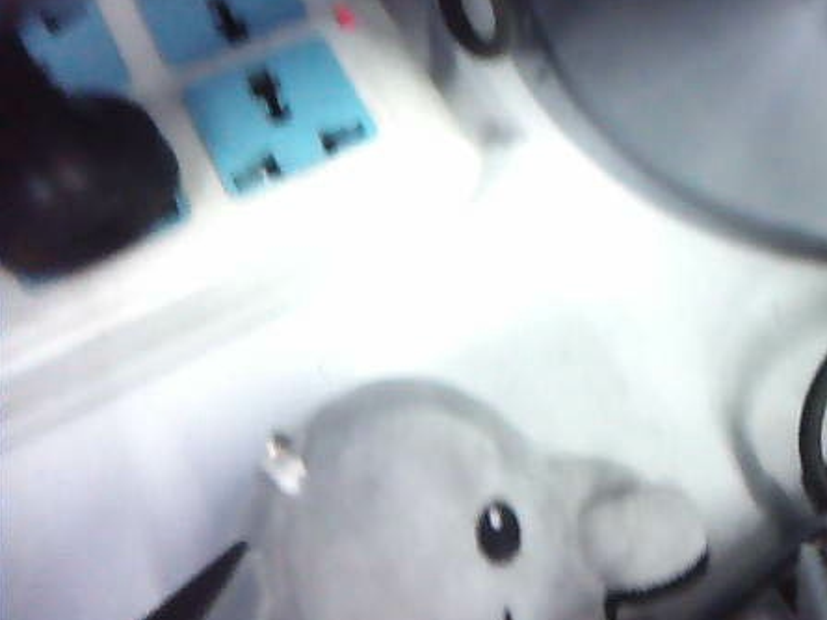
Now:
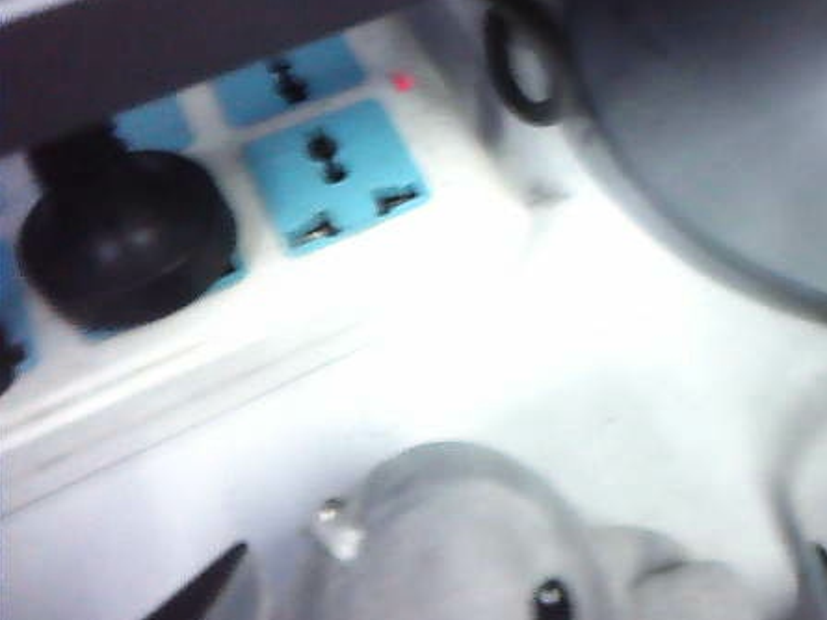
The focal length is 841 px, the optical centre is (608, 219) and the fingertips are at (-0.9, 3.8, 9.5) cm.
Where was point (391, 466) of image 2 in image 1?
[341, 403]
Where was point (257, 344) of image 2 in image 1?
[205, 288]
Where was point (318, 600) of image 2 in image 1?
[264, 533]
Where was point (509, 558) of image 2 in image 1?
[454, 483]
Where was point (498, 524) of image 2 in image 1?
[443, 451]
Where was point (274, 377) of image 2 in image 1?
[225, 323]
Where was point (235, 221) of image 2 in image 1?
[176, 164]
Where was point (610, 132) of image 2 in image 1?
[564, 67]
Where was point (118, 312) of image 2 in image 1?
[57, 257]
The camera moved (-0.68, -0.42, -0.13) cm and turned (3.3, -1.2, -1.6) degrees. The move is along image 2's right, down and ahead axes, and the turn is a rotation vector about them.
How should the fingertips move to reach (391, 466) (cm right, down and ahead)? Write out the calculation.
Match in image 1: (341, 403)
Lens distortion: small
Without the rotation = (341, 403) rotated by (-3.3, 1.2, 1.6) degrees = (351, 446)
Shift in x = 351 - 391 = -40 px
Pixels from centre = 351 - 608 = -257 px
Depth = (focal length * move right - pixels from centre * move ahead) / shift = (841 * (-0.68) - (-257) * (-0.13)) / (-40) = (-571.88 - 33.41) / (-40) = -605.29 / (-40) = 15.1 cm
Right of the camera = (x - centre x) * depth / focal length = (391 - 608) * 15.1 / 841 = -3.9 cm
Down from the camera = (y - centre y) * depth / focal length = (466 - 219) * 15.1 / 841 = 4.4 cm
From the fingertips = (right, down, depth) - fingertips = (-3.9, 4.4, 15.1) - (-0.9, 3.8, 9.5) = (-3.0, 0.6, 5.6) cm
Between the fingers? no
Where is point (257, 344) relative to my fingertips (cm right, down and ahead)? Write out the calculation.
Match in image 1: (205, 288)
Lens distortion: small
Without the rotation = (205, 288) rotated by (-3.3, 1.2, 1.6) degrees = (222, 325)
Shift in x = 222 - 257 = -35 px
Pixels from centre = 222 - 608 = -386 px
Depth = (focal length * move right - pixels from centre * move ahead) / shift = (841 * (-0.68) - (-386) * (-0.13)) / (-35) = (-571.88 - 50.18) / (-35) = -622.06 / (-35) = 17.8 cm
Right of the camera = (x - centre x) * depth / focal length = (257 - 608) * 17.8 / 841 = -7.4 cm
Down from the camera = (y - centre y) * depth / focal length = (344 - 219) * 17.8 / 841 = 2.6 cm
From the fingertips = (right, down, depth) - fingertips = (-7.4, 2.6, 17.8) - (-0.9, 3.8, 9.5) = (-6.5, -1.2, 8.3) cm
Between the fingers? no
